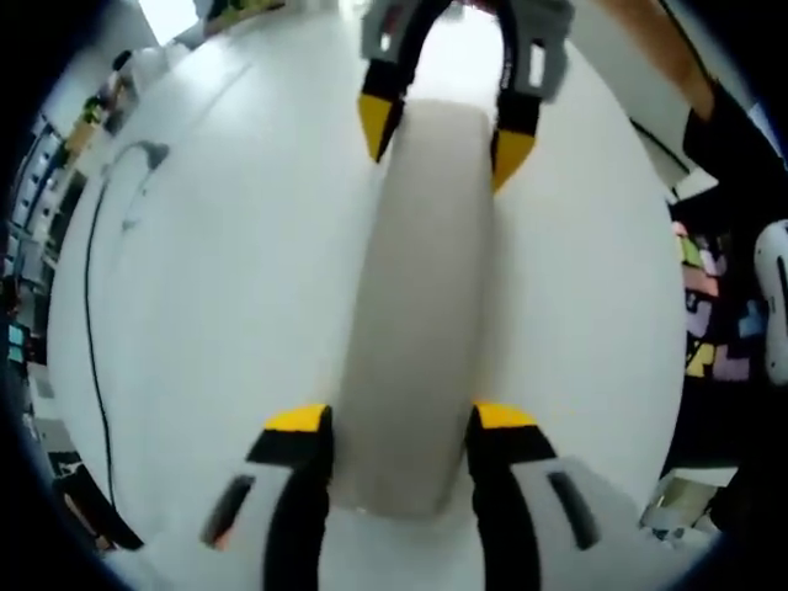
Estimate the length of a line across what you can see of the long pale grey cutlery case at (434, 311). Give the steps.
Real size ≈ 5.2 cm
Endpoints: (357, 298), (480, 320)
Size in pixels = √((480 - 357)² + (320 - 298)²) = 125 px
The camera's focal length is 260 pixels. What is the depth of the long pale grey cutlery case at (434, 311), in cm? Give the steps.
Distance = focal length × real size / size in pixels = 260 × 5.2 / 125 = 10.8 cm
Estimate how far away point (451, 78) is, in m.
0.192
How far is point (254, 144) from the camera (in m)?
0.167
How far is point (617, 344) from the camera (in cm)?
12.5
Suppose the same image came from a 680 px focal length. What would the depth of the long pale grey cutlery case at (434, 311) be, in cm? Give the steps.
Distance = focal length × real size / size in pixels = 680 × 5.2 / 125 = 28.3 cm
